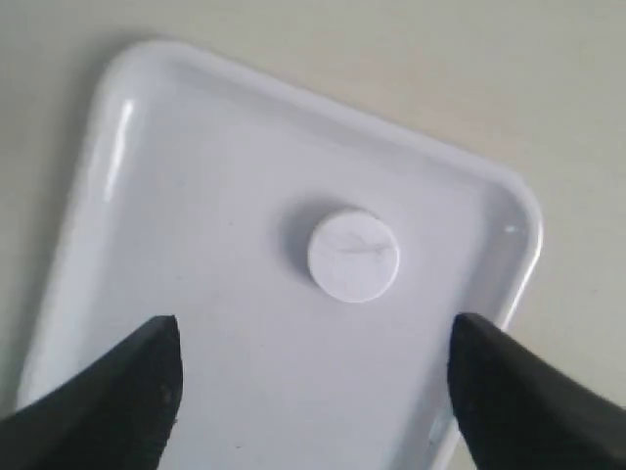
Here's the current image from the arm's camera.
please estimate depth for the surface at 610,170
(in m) Approx. 0.202 m.
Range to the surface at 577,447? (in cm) Approx. 6.7 cm.
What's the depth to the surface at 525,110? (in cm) Approx. 20.0 cm.
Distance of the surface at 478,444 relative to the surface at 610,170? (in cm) Approx. 14.8 cm.
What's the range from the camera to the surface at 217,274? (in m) Approx. 0.223 m.
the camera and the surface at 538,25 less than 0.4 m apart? Yep.
